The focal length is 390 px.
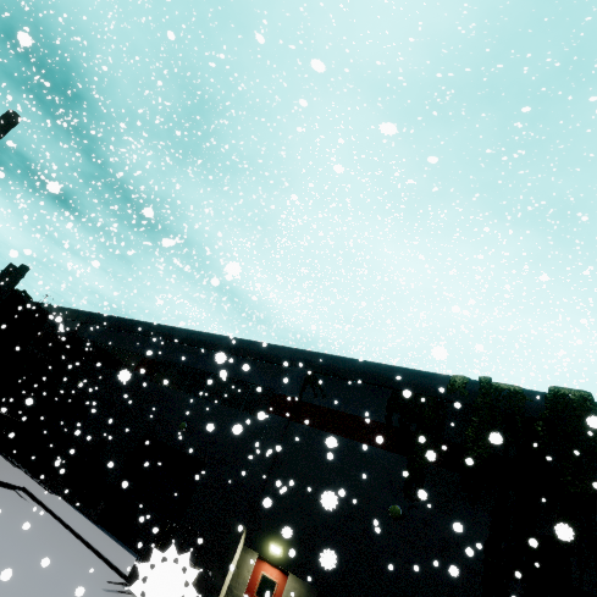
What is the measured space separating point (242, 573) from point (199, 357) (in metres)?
11.0

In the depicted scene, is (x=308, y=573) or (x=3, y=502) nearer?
(x=308, y=573)

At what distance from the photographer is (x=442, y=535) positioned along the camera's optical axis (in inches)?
545

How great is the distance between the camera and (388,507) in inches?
589

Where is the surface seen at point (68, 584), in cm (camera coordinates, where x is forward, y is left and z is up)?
(1273, 721, -885)

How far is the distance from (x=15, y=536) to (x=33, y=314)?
42.8 ft

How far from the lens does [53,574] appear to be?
505 inches

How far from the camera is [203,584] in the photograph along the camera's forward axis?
16014mm

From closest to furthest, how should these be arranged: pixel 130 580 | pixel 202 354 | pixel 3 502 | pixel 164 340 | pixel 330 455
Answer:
pixel 330 455 → pixel 130 580 → pixel 3 502 → pixel 202 354 → pixel 164 340

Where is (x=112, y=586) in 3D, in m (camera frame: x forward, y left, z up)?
(14.34, 6.54, -10.00)

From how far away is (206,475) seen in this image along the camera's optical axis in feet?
61.8

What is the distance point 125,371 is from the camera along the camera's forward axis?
4808 millimetres

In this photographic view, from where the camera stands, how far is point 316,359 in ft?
64.2

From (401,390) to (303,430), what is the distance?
15.3 feet

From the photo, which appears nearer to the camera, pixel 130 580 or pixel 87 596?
pixel 87 596

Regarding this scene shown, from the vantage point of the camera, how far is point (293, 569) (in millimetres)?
15161

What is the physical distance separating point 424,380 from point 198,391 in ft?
40.2

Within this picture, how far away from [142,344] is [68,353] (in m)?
8.26

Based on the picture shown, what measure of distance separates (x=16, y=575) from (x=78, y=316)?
24123mm

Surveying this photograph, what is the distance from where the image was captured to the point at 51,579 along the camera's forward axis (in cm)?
1244

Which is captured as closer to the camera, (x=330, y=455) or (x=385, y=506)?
(x=330, y=455)

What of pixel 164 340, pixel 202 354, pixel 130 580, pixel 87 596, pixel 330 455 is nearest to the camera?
pixel 330 455

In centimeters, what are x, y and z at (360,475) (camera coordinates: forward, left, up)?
(1596, -235, -676)
